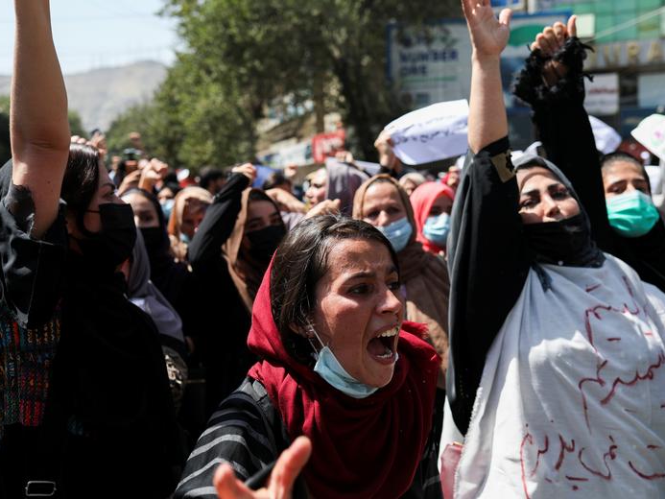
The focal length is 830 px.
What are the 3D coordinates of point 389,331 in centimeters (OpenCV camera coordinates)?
(14, 20, 203)

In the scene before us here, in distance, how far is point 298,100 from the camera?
23112mm

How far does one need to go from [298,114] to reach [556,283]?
23848 millimetres

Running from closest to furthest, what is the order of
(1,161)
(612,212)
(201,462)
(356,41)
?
(201,462) < (612,212) < (356,41) < (1,161)

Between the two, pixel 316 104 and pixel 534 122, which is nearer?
pixel 534 122

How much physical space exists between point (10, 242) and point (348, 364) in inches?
33.5

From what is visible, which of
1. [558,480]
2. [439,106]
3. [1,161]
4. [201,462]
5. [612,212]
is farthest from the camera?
[1,161]

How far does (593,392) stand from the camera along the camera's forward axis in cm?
244

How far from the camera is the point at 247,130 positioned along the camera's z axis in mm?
26586

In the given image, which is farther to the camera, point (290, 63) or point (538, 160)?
point (290, 63)

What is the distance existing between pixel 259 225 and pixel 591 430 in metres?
2.15

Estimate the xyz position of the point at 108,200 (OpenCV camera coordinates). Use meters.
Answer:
(-0.67, -0.15, 2.48)

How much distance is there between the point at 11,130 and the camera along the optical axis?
6.53 ft

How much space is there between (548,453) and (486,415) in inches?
8.2

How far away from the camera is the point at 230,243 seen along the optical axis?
4.04 metres

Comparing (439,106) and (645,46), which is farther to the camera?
(645,46)

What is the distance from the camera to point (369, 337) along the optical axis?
202cm

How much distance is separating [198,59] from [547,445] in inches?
869

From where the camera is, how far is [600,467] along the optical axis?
7.90 ft

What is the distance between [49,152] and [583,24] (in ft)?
114

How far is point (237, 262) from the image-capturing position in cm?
399

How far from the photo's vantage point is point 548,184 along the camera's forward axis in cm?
284

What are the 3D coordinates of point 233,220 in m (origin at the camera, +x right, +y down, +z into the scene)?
(-0.48, -0.14, 4.07)
